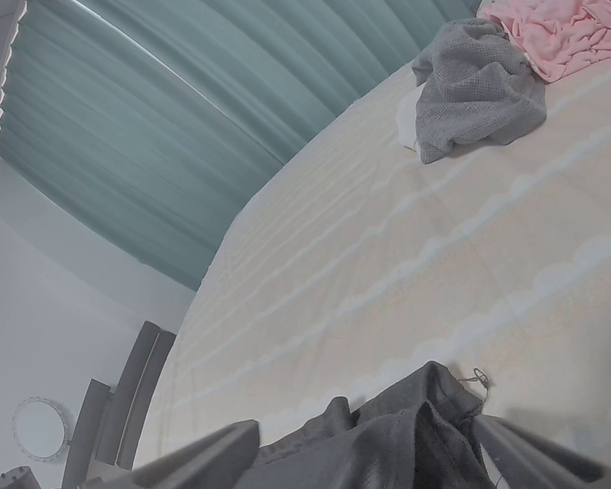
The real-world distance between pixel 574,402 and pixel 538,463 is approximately 5.4cm.
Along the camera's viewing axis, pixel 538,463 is 3.3cm out.
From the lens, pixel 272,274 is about 41.2cm away.
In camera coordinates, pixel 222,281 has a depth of 70.7cm.
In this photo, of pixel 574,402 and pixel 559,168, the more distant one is pixel 559,168.
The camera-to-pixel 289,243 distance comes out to 44.2cm.
